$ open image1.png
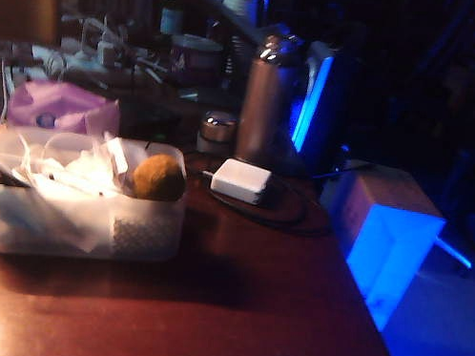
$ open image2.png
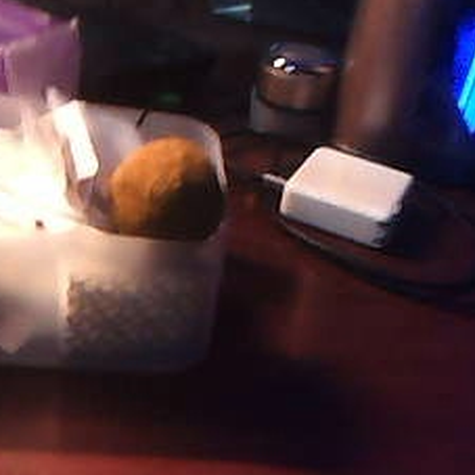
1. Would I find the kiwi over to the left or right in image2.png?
left
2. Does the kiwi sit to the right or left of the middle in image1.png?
left
